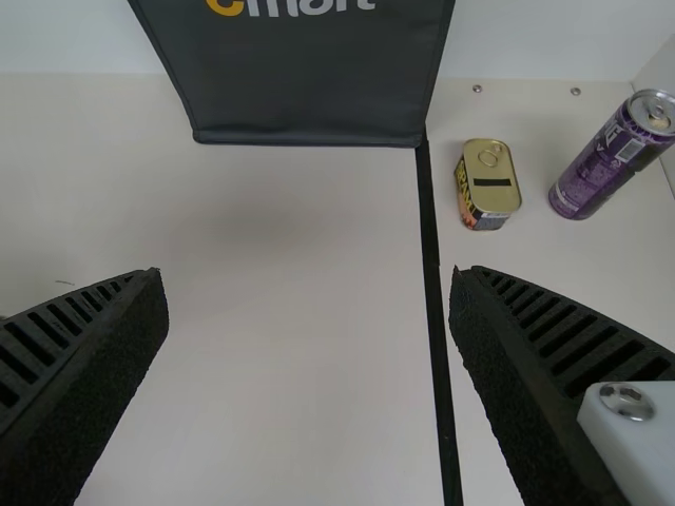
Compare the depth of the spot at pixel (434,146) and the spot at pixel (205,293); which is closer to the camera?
spot at pixel (205,293)
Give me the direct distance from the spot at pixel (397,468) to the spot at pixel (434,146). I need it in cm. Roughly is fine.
38
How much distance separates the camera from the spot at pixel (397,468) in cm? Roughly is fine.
38
